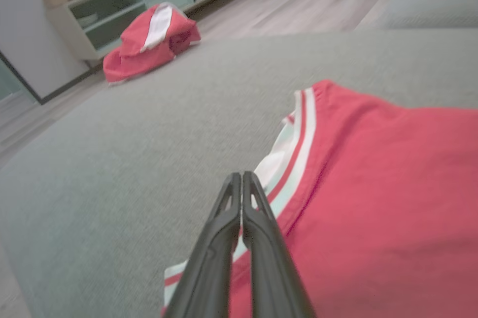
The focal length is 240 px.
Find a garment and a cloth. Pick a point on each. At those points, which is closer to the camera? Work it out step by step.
Garment: at (409, 189), depth ≈ 10.6 cm
Cloth: at (157, 36), depth ≈ 42.5 cm
Compare the depths: 10.6 < 42.5
Closer: garment
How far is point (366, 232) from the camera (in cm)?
10.1
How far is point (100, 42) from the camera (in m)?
1.78
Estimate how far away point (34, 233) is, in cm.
24.2
